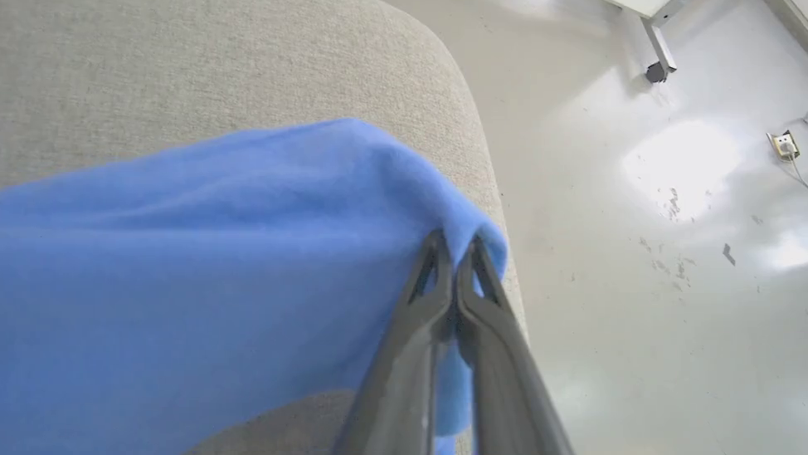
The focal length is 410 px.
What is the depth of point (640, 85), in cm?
112.7
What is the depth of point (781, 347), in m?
0.916
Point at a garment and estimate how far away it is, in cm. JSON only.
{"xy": [207, 293], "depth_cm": 11.8}
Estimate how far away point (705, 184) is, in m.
1.062
